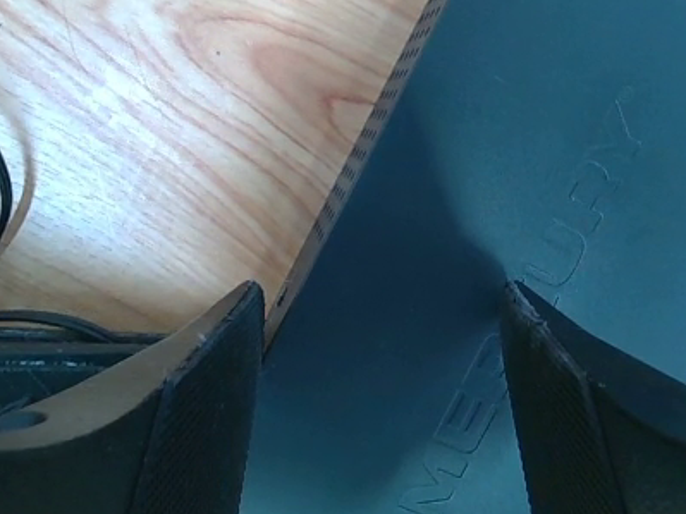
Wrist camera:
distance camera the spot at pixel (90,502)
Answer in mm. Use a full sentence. The spot at pixel (90,502) appears at a camera distance of 66 mm.
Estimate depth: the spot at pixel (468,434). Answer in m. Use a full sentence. Looking through the camera, the spot at pixel (468,434) is about 0.154 m away.
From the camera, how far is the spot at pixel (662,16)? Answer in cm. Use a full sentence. From the viewpoint of this photo, the spot at pixel (662,16) is 13.7 cm away.
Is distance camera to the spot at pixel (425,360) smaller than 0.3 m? Yes
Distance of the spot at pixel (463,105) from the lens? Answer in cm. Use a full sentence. In this image, the depth of the spot at pixel (463,105) is roughly 13.7 cm.
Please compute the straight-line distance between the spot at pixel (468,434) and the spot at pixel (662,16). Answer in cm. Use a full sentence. From the spot at pixel (468,434) to the spot at pixel (662,16) it is 10.3 cm.
